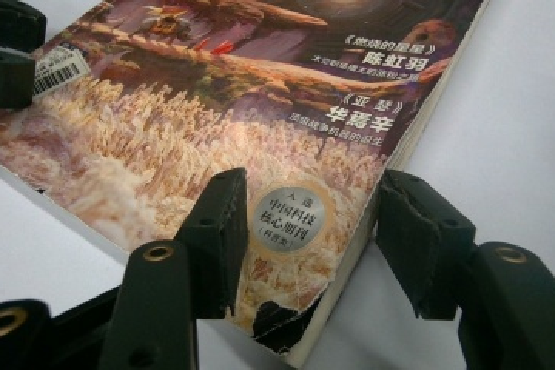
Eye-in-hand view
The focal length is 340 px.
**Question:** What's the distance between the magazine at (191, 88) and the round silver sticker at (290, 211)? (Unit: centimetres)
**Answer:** 7.4 cm

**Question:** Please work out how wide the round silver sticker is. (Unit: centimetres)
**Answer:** 2.0 cm

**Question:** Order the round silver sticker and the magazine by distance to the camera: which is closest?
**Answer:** The round silver sticker

